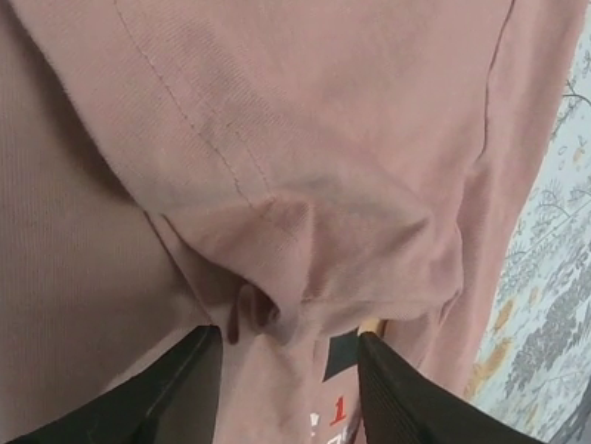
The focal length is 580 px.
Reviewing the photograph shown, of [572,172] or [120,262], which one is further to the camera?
[572,172]

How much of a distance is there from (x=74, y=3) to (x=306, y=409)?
0.156 meters

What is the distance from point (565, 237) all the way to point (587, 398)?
16.44 inches

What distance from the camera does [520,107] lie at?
0.247 meters

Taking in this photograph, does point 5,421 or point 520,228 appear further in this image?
point 520,228

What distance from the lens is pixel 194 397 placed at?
0.107m

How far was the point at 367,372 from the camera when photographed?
117 millimetres

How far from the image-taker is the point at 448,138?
0.695 ft

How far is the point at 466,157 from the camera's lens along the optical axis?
0.225m

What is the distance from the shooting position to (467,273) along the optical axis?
260 millimetres

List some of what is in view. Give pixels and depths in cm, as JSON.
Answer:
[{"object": "dusty-pink t-shirt", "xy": [272, 58], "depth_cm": 14.4}, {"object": "chest graphic", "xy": [337, 429], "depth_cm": 24.0}]

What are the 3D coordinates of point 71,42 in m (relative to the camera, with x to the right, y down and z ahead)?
(-0.040, -0.032, 0.105)

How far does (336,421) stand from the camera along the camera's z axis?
9.31 inches

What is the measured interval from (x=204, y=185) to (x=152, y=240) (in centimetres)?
2.1

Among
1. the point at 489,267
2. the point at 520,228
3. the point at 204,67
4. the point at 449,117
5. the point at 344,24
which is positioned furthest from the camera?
the point at 520,228

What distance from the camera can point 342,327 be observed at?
0.545 ft

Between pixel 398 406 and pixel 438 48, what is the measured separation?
0.425 feet

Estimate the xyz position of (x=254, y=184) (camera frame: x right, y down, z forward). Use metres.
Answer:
(-0.009, -0.008, 0.135)
